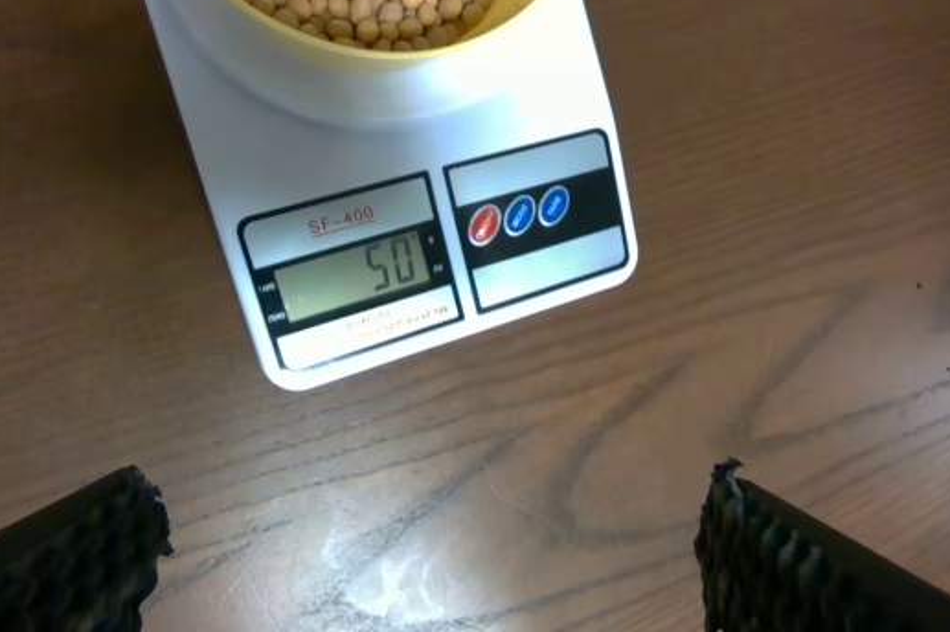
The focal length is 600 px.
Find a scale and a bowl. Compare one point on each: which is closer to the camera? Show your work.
Scale: pixel (395, 146), depth ≈ 20.6 cm
Bowl: pixel (379, 24), depth ≈ 17.1 cm
Depths: 17.1 < 20.6
Closer to the camera: bowl
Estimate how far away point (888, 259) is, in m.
0.296
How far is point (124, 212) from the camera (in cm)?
20.5
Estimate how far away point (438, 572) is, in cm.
23.6
